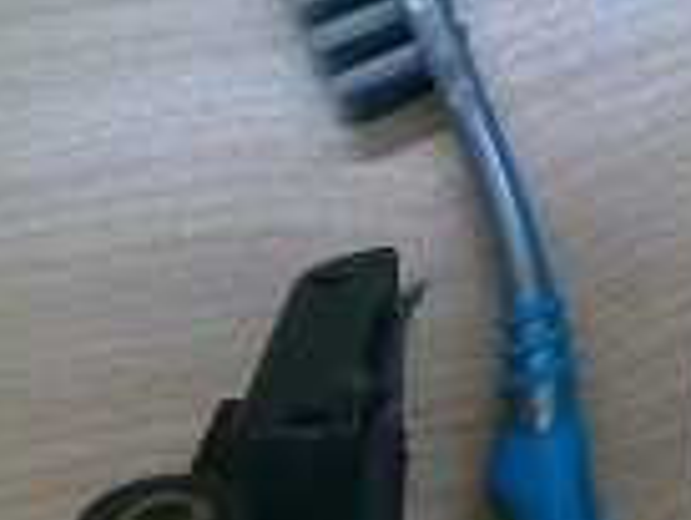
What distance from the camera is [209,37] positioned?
0.457 feet

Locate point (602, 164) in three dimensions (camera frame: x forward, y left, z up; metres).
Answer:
(0.129, -0.031, 0.011)

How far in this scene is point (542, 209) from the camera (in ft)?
0.426

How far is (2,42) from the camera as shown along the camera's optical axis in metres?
0.143

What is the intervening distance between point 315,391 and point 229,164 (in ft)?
0.205

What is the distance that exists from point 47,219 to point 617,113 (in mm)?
71

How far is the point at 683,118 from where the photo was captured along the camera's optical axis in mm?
129

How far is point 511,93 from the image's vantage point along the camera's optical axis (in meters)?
0.132

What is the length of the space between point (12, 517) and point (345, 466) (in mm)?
74

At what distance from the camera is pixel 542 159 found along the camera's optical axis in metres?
0.131

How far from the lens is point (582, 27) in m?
0.132

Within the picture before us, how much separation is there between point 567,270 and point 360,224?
25mm

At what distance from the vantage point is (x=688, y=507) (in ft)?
0.401

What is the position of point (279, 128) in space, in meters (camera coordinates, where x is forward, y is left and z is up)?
(0.136, 0.008, 0.016)

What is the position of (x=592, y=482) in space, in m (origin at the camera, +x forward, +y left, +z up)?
(0.117, -0.027, -0.024)

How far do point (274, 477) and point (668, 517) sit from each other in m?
0.065

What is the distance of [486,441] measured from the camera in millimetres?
127
